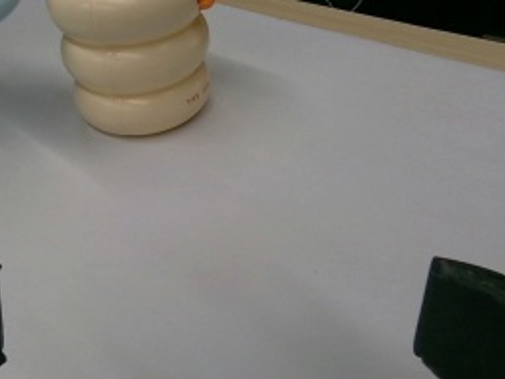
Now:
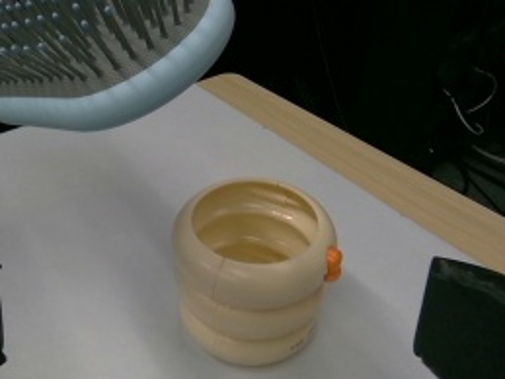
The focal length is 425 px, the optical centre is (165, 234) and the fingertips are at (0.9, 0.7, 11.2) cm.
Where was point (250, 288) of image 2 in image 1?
[128, 12]
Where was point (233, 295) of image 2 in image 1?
[115, 30]
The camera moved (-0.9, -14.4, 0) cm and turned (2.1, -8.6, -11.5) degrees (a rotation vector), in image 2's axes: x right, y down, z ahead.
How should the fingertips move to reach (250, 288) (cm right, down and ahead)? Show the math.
In image 1: (128, 12)
Lens distortion: small
Corrected for the turn = (128, 12) rotated by (-2.1, 8.6, 11.5) degrees = (235, 34)
Disparity in y = 34 - 288 = -254 px
Pixels from centre = 34 - 234 = -200 px
Depth = (focal length × move down - pixels from centre × move ahead) / disparity = (425 × (-14.4) - (-200) × 0) / (-254) = (-6120 - 0) / (-254) = -6120 / (-254) = 24.1 cm
Right of the camera = (x - centre x) × depth / focal length = (250 - 165) × 24.1 / 425 = 4.8 cm
Down from the camera = (y - centre y) × depth / focal length = (288 - 234) × 24.1 / 425 = 3.1 cm
From the fingertips = (right, down, depth) - fingertips = (4.8, 3.1, 24.1) - (0.9, 0.7, 11.2) = (3.9, 2.4, 12.9) cm
Between the fingers? no
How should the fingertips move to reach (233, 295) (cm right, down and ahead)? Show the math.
In image 1: (115, 30)
Lens distortion: small
Corrected for the turn = (115, 30) rotated by (-2.1, 8.6, 11.5) degrees = (218, 49)
Disparity in y = 49 - 295 = -246 px
Pixels from centre = 49 - 234 = -185 px
Depth = (focal length × move down - pixels from centre × move ahead) / disparity = (425 × (-14.4) - (-185) × 0) / (-246) = (-6120 - 0) / (-246) = -6120 / (-246) = 24.9 cm
Right of the camera = (x - centre x) × depth / focal length = (233 - 165) × 24.9 / 425 = 4.0 cm
Down from the camera = (y - centre y) × depth / focal length = (295 - 234) × 24.9 / 425 = 3.6 cm
From the fingertips = (right, down, depth) - fingertips = (4.0, 3.6, 24.9) - (0.9, 0.7, 11.2) = (3.1, 2.9, 13.7) cm
Between the fingers? no
